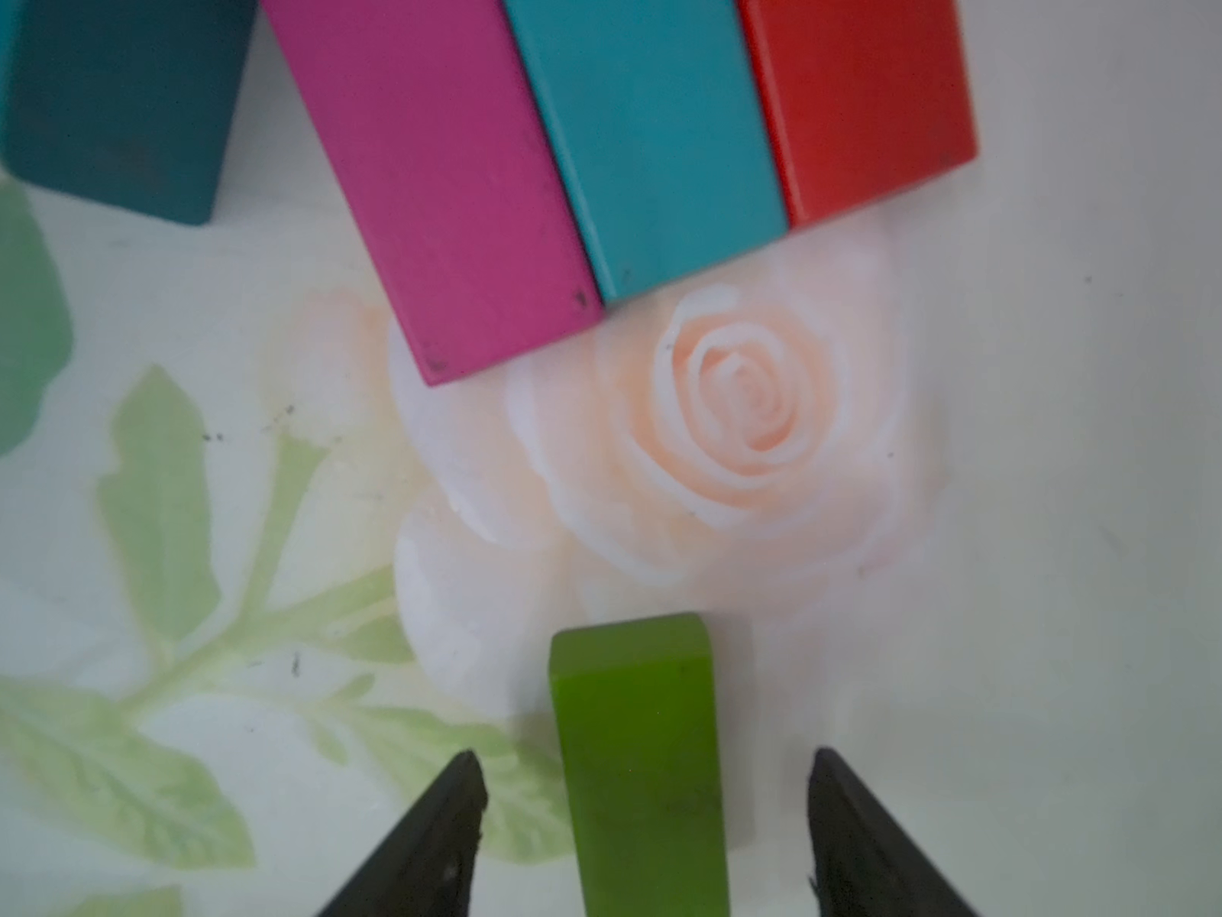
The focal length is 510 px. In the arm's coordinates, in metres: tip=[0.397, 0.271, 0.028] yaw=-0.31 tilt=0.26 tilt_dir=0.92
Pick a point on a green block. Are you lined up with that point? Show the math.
Green block: pixel (636, 716)
Spot straight below the gripper: (645, 757)
Gap right in the image ≈ -0.002 m
Gap up in the image ≈ 0.009 m
Image right, in the arm's axes = (cos(yaw), sin(yaw)) = (cos(-0.31), sin(-0.31)) = (0.952, -0.305)
Image up, in the arm's axes = (-sin(yaw), cos(yaw)) = (0.305, 0.952)
Move = gap right × image right + gap up × image up = -0.002 × (0.952, -0.305) + 0.009 × (0.305, 0.952) = (0.001, 0.009) m
Goal = tip + move = (0.397, 0.271) + (0.001, 0.009) = (0.398, 0.280) m
Length of the move = √(0.001² + 0.009²) = 0.009 m
Lined up (within 0.02 m)? 0.009 < 0.02, so yes
